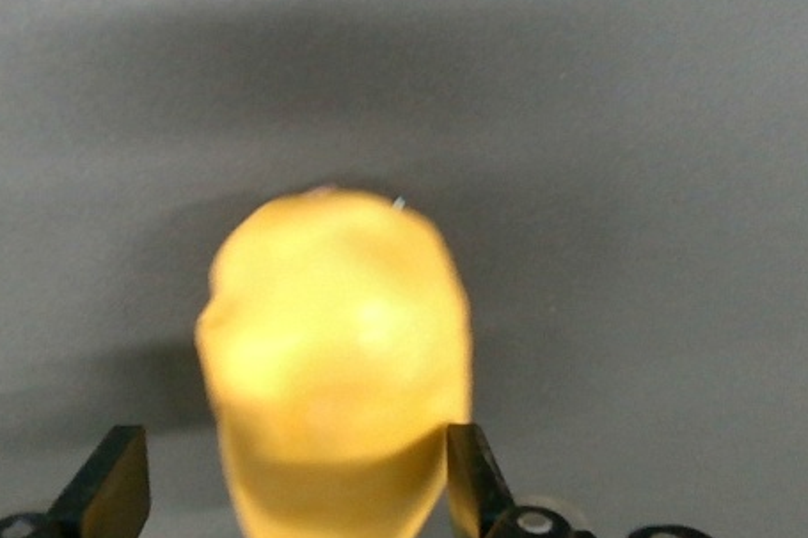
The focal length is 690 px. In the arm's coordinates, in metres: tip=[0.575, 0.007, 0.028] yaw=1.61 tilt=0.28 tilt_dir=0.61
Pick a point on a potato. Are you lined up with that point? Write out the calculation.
Potato: pixel (336, 393)
Where the gripper would land: (297, 482)
Error right in the picture ≈ 0.007 m
Error up in the picture ≈ 0.036 m
Picture right, in the arm's axes = (cos(yaw), sin(yaw)) = (cos(1.61), sin(1.61)) = (-0.039, 0.999)
Picture up, in the arm's axes = (-sin(yaw), cos(yaw)) = (-0.999, -0.039)
Move = error right × picture right + error up × picture up = 0.007 × (-0.039, 0.999) + 0.036 × (-0.999, -0.039) = (-0.036, 0.006) m
Target = tip + move = (0.575, 0.007) + (-0.036, 0.006) = (0.539, 0.013) m
Distance to move = √((-0.036)² + 0.006²) = 0.036 m
Lined up (within 0.02 m)? 0.036 ≥ 0.02, so no
